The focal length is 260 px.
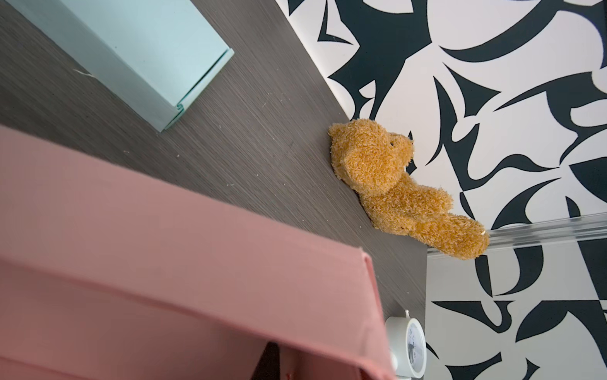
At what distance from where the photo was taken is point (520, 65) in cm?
43.8

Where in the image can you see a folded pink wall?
(111, 269)

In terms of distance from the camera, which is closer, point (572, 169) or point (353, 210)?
point (353, 210)

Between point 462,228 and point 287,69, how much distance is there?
1.249 ft

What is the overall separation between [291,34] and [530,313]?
0.699 meters

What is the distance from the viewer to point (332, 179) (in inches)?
17.33

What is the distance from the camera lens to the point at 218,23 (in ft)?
1.109

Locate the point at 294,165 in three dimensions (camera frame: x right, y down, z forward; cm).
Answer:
(-1.3, -3.2, 37.7)

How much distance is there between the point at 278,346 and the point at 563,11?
1.850 ft

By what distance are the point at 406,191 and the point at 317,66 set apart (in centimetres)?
30.6

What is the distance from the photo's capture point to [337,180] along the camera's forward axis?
449mm

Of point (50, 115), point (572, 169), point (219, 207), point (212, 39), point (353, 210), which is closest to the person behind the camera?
point (219, 207)

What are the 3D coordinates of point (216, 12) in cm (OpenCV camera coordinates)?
(-11.1, -21.1, 34.2)

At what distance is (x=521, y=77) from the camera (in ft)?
1.468

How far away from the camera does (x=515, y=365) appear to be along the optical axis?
0.486 m

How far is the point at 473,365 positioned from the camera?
20.60 inches

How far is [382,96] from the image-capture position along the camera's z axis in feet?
1.774

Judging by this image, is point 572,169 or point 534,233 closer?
point 572,169
